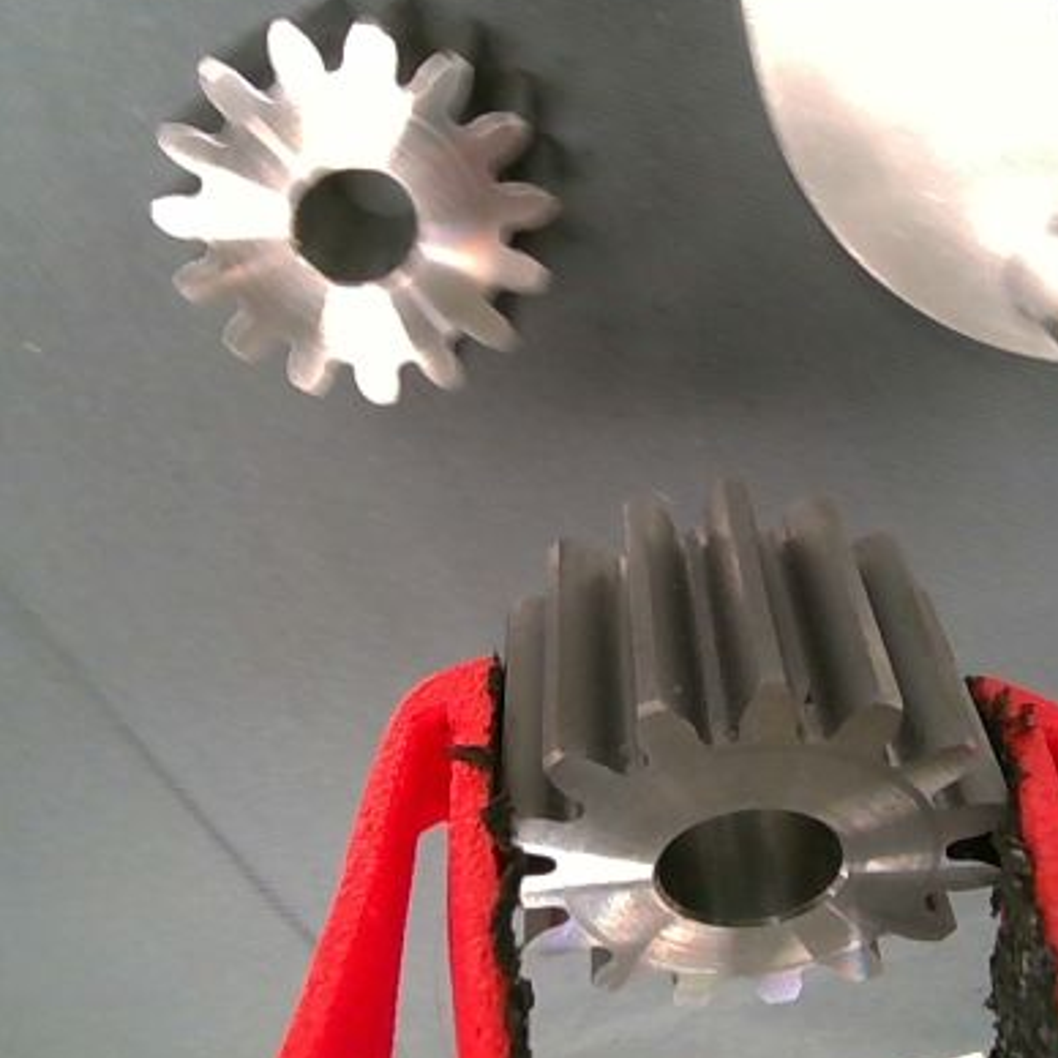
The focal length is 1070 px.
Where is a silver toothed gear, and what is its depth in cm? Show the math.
Location: (320, 124)
Edge pixels: (330, 382), (377, 25)
Size in pixels = sqrt((377 - 330)^2 + (382 - 25)^2) = 360 px
True size: about 4.7 cm
Distance from the camera = focal length * true size / size in pixels = 1070 * 4.7 / 360 = 14.0 cm
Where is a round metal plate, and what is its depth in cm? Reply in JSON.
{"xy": [944, 110], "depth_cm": 15.6}
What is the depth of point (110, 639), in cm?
20.2
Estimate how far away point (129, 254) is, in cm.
16.4
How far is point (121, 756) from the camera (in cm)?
21.8
